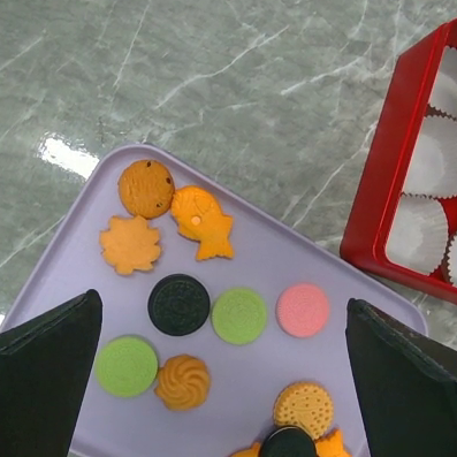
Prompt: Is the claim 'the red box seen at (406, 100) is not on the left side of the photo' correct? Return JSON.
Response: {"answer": "yes"}

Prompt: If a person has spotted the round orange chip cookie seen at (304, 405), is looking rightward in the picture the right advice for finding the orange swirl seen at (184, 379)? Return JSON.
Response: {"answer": "no"}

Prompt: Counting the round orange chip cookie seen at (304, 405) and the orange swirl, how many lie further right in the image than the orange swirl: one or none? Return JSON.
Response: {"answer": "one"}

